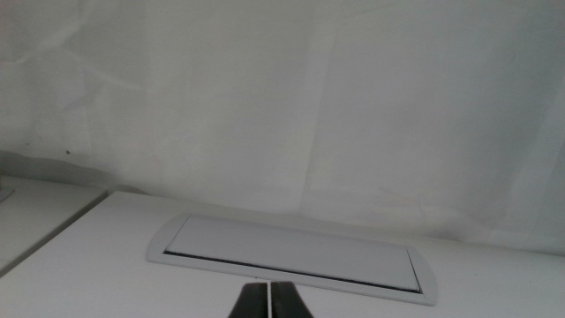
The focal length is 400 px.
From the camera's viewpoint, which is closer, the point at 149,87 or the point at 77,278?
the point at 77,278

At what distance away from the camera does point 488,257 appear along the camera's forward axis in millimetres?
536

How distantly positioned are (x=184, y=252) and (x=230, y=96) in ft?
0.671

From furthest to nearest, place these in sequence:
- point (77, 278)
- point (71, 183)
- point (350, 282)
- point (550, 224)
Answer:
point (71, 183) → point (550, 224) → point (350, 282) → point (77, 278)

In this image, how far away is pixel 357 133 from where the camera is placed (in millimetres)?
523

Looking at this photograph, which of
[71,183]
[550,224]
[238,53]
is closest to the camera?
[238,53]

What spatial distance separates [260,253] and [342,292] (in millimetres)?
108

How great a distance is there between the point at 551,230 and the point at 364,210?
256mm

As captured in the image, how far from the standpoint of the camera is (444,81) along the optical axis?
0.484 meters

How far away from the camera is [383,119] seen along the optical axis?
1.676ft

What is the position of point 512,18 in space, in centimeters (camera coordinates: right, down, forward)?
(25.3, -16.1, 45.0)

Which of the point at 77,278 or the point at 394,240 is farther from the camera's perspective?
the point at 394,240

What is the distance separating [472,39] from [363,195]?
0.238 m

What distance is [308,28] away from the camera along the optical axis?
0.474 meters

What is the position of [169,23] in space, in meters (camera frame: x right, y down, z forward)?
(-0.146, -0.170, 0.496)

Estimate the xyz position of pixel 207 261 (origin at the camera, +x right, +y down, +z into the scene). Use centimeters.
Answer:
(-8.9, 11.3, 45.0)

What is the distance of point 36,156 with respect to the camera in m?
0.604

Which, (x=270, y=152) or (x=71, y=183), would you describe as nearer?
(x=270, y=152)

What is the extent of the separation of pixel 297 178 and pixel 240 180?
0.273ft

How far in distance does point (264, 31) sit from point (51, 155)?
1.234ft

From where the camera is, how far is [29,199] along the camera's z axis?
55.2 centimetres

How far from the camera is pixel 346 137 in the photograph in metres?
0.526

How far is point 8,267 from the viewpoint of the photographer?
412 mm
